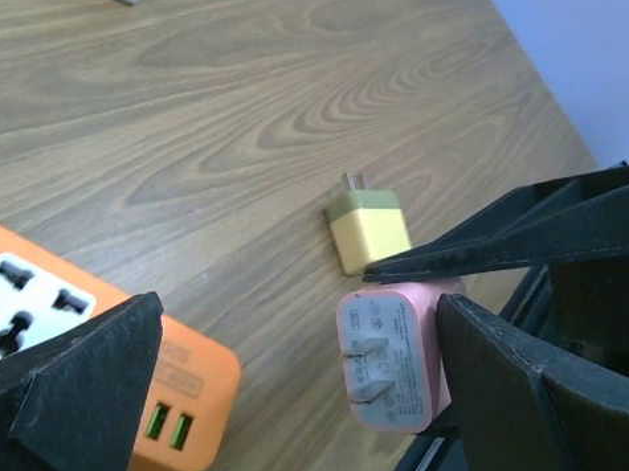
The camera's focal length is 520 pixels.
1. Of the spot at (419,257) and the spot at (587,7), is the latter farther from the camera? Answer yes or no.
Yes
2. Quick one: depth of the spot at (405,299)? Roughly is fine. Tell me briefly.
It's 14 centimetres away.
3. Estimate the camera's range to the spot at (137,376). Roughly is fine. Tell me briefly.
13 centimetres or so.
